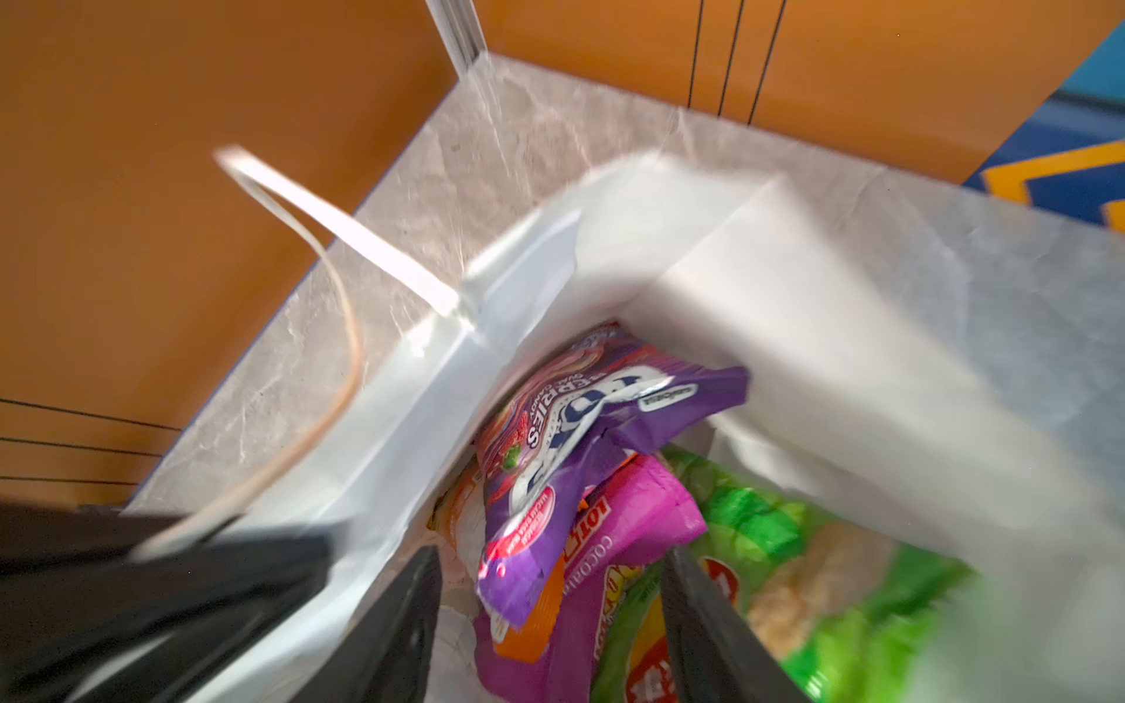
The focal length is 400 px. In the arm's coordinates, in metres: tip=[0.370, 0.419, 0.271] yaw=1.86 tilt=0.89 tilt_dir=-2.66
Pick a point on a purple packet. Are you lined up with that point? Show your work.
Purple packet: pixel (615, 396)
Where the gripper would land, going straight down: (594, 542)
Gap right in the image ≈ 0.017 m
Gap up in the image ≈ 0.050 m
Image right, in the arm's axes = (cos(yaw), sin(yaw)) = (cos(1.86), sin(1.86)) = (-0.285, 0.958)
Image up, in the arm's axes = (-sin(yaw), cos(yaw)) = (-0.958, -0.285)
Move = gap right · image right + gap up · image up = 0.017 · (-0.285, 0.958) + 0.050 · (-0.958, -0.285) = (-0.053, 0.002) m
New position = tip + move = (0.370, 0.419) + (-0.053, 0.002) = (0.317, 0.421) m
Length of the move = √((-0.053)² + 0.002²) = 0.053 m
Lined up (within 0.02 m)? 0.053 ≥ 0.02, so no
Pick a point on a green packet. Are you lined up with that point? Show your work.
Green packet: pixel (849, 665)
Where the gripper would land, going straight down: (594, 542)
Gap right in the image ≈ 0.085 m
Gap up in the image ≈ -0.031 m
Image right, in the arm's axes = (cos(yaw), sin(yaw)) = (cos(1.86), sin(1.86)) = (-0.285, 0.958)
Image up, in the arm's axes = (-sin(yaw), cos(yaw)) = (-0.958, -0.285)
Move = gap right · image right + gap up · image up = 0.085 · (-0.285, 0.958) + (-0.031) · (-0.958, -0.285) = (0.005, 0.090) m
New position = tip + move = (0.370, 0.419) + (0.005, 0.090) = (0.375, 0.509) m
Length of the move = √(0.005² + 0.090²) = 0.090 m
Lined up (within 0.02 m)? 0.090 ≥ 0.02, so no
